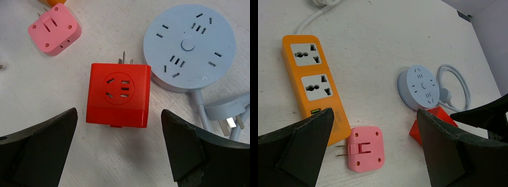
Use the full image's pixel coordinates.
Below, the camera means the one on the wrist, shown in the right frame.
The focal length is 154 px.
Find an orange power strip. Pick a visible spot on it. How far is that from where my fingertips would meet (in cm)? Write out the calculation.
Where the fingertips would meet: at (374, 112), depth ≈ 14.9 cm
Orange power strip: at (312, 82), depth ≈ 20.4 cm
Forward = object depth - fingertip depth = 20.4 - 14.9 = 5.5 cm
Right of the fingertips ≈ -8.4 cm
Down from the fingertips ≈ -3.4 cm
Straight-line distance = sqrt(forward^2 + right^2 + down^2) = sqrt(5.5^2 + (-8.4)^2 + (-3.4)^2) = 10.6 cm
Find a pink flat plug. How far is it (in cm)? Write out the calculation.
Position in the image: (365, 148)
Edges: (365, 126), (365, 171)
Span in the image = 171 - 126 = 45 px
Real span ≈ 6.4 cm
Depth = focal length * real span / span in the image = 154 * 6.4 / 45 = 21.9 cm
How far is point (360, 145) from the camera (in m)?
0.229
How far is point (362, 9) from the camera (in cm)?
34.7
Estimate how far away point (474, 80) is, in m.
0.540
